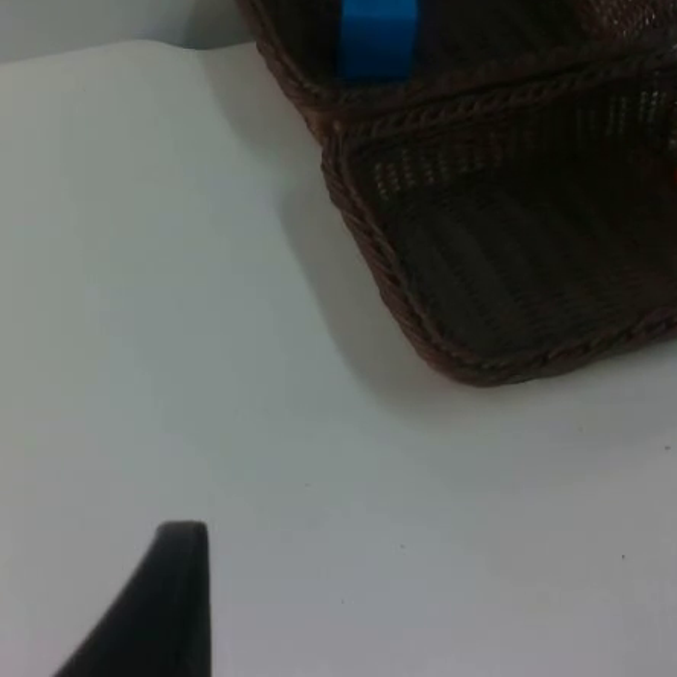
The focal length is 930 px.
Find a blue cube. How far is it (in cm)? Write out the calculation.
Position in the image: (378, 22)
Opposite edges: (339, 26), (418, 26)
Span in pixels = 418 - 339 = 79 px
Real span ~ 5.1 cm
Distance = focal length * real span / span in pixels = 930 * 5.1 / 79 = 60.0 cm
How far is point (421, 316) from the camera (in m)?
0.479
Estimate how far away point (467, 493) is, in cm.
49.4
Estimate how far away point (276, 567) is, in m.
0.471
